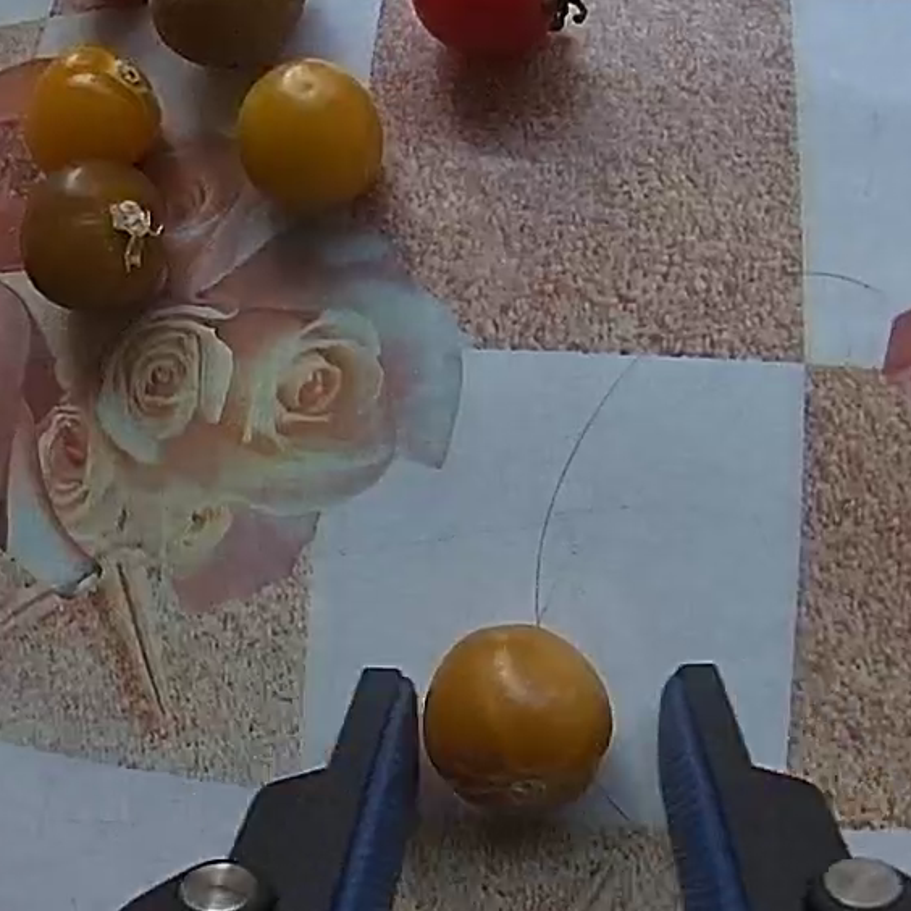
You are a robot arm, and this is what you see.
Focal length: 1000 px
- Let me know the depth of the orange-yellow tomato. A rough figure will do.
- 11 cm.
- Does the orange-yellow tomato measure wider than 5.5 cm across? Reply YES or NO.
- NO.
